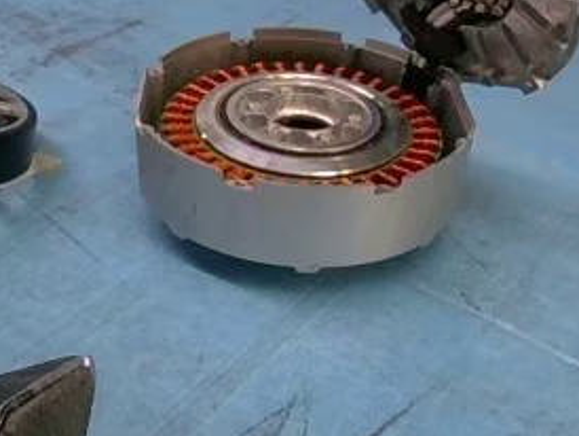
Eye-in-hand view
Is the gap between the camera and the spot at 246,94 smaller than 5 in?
No

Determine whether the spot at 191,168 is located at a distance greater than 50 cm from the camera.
No

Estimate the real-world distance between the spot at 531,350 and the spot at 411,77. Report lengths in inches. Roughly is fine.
About 4 in

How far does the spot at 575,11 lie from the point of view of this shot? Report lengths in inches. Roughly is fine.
About 8 in

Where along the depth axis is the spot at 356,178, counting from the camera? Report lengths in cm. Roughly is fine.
About 21 cm

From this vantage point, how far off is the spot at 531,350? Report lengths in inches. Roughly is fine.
About 8 in

